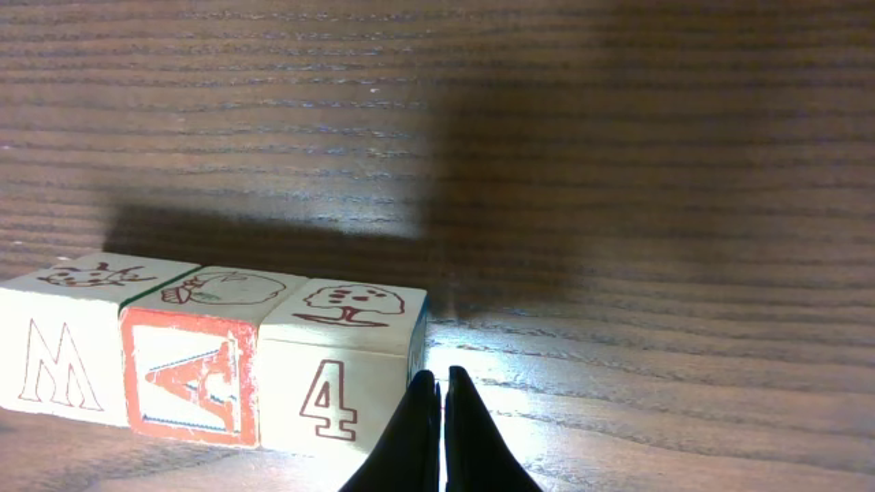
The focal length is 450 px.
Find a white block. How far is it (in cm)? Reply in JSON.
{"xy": [342, 335], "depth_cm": 8.7}
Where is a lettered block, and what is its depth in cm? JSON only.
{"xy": [62, 302], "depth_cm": 9.0}
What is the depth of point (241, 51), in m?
0.105
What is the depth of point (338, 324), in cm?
9.0
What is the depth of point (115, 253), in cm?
12.0
